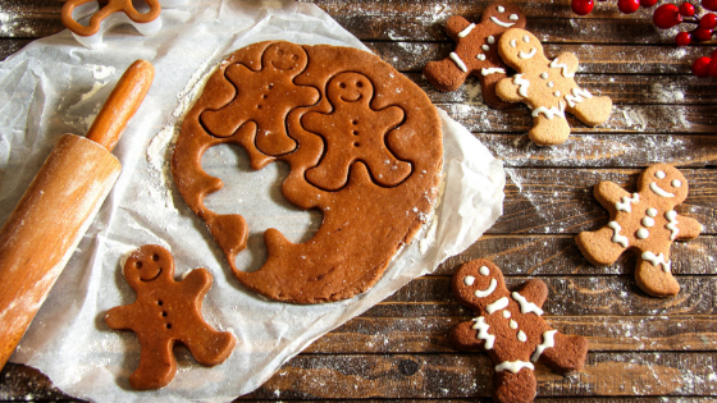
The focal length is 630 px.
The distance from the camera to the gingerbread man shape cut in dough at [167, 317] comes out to fifty centimetres.
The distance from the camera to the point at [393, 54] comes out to sixty-two centimetres.
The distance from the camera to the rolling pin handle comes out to fifty-three centimetres.
